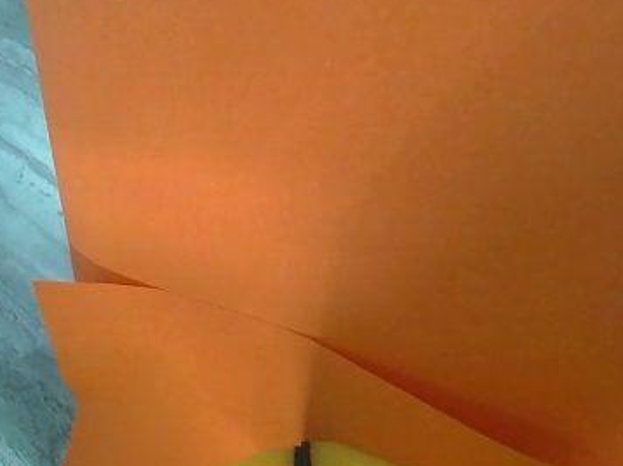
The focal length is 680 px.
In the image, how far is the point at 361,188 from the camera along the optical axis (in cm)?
7.5

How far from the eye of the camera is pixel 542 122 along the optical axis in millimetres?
60

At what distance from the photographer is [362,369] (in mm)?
84

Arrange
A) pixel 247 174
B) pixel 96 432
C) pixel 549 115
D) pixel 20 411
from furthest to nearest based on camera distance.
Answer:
pixel 20 411 > pixel 96 432 > pixel 247 174 > pixel 549 115

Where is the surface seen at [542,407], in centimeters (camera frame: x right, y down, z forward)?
(2.4, 1.8, 7.0)

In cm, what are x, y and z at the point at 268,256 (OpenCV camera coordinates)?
(-0.6, 0.3, 8.8)

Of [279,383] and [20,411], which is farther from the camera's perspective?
[20,411]

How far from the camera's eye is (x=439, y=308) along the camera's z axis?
0.243 feet

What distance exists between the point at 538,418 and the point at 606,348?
12 mm

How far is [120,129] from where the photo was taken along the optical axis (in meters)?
0.098

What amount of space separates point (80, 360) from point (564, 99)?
3.89 inches

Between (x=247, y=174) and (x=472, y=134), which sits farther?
(x=247, y=174)

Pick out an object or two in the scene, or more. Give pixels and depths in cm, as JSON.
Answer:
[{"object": "orange paper", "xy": [399, 68], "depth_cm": 6.7}]

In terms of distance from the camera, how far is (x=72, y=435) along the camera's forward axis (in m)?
0.134

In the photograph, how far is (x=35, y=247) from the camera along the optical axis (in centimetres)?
12.8

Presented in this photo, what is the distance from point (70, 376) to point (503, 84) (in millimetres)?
101

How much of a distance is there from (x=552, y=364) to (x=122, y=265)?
0.226ft

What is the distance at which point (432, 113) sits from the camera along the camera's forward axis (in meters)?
0.067
